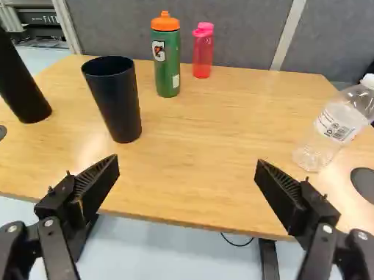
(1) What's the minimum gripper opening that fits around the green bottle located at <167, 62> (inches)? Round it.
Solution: about 3 in
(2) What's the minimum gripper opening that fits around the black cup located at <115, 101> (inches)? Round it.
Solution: about 3 in
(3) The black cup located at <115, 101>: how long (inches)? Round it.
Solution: about 7 in
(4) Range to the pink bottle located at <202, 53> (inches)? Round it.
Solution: about 23 in
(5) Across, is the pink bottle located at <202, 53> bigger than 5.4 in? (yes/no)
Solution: no
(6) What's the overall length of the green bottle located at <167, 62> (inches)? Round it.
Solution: about 9 in
